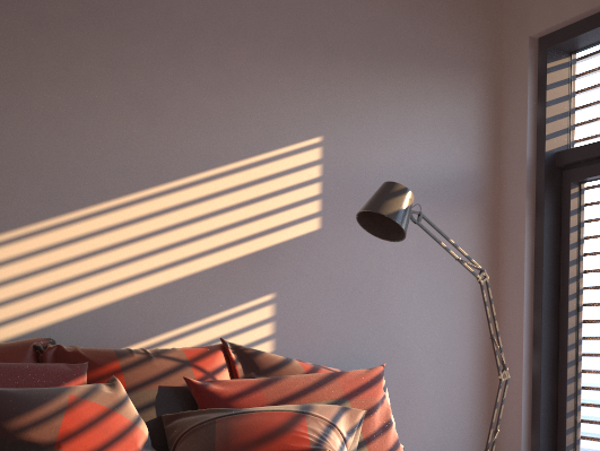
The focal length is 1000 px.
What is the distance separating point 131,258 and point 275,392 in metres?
0.82

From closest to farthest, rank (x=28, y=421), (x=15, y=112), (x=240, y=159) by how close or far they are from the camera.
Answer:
(x=28, y=421) → (x=15, y=112) → (x=240, y=159)

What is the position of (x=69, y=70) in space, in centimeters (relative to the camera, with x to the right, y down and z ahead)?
(-83, -55, 374)

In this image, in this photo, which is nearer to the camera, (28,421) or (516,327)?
(28,421)

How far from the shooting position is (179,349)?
3564mm

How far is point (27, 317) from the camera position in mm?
3580

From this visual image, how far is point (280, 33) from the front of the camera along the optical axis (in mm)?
4111

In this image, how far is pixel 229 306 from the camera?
12.8 ft

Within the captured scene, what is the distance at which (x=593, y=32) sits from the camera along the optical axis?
4.11 metres

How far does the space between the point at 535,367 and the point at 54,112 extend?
7.21ft

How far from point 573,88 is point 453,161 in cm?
59

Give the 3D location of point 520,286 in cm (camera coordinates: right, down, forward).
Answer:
(95, 26, 428)

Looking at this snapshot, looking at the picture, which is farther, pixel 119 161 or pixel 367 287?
pixel 367 287

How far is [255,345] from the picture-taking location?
393 centimetres

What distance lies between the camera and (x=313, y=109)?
413cm

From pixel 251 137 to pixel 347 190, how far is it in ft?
1.51

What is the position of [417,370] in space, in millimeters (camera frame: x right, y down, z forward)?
(501, 614, 4215)

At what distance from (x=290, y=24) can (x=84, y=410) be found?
190cm

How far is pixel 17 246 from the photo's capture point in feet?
11.8

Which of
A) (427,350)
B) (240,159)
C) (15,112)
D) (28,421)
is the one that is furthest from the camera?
(427,350)

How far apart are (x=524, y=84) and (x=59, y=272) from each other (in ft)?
6.96

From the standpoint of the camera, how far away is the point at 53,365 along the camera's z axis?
10.5 ft

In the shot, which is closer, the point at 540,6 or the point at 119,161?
the point at 119,161
